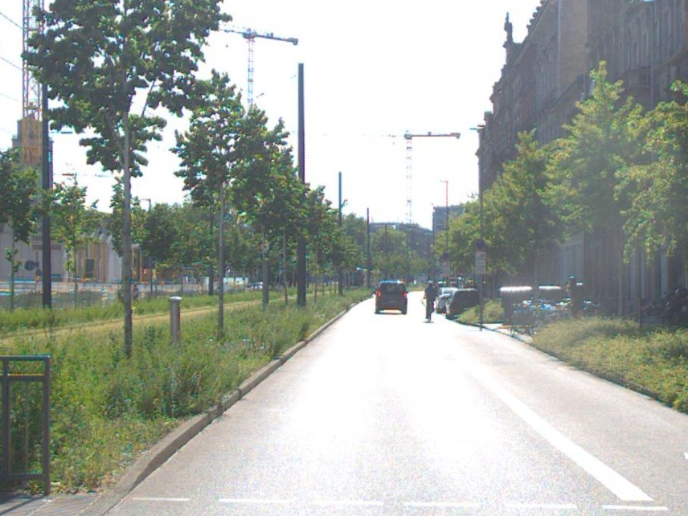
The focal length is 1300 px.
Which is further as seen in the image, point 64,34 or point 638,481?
point 64,34

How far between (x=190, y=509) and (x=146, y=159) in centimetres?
866

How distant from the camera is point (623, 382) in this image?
22807 mm

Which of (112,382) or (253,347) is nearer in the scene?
(112,382)

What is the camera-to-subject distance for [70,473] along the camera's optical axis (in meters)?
10.2

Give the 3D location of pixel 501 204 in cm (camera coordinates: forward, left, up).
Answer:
(5694, -692, 224)

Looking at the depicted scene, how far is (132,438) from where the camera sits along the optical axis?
12.1 meters

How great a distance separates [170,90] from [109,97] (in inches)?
30.2

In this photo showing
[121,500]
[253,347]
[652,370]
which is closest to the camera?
[121,500]

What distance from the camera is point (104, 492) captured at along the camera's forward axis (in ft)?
32.1

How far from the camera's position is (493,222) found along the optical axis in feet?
216

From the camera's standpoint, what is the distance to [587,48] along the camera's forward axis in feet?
231

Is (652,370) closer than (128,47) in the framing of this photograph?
No

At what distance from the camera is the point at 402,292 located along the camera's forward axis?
74410 millimetres

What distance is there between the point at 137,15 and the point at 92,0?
578 millimetres

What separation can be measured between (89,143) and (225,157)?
8882 millimetres

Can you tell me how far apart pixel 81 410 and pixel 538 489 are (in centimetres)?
463

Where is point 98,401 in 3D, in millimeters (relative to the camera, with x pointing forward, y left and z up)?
(13080, 2451, -1365)

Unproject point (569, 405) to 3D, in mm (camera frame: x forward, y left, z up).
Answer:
(17799, -3120, -1951)

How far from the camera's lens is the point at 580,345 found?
94.1 feet

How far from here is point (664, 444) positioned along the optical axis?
13.4 metres

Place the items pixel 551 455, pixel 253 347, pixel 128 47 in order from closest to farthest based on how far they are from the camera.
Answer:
1. pixel 551 455
2. pixel 128 47
3. pixel 253 347

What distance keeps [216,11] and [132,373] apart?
472cm
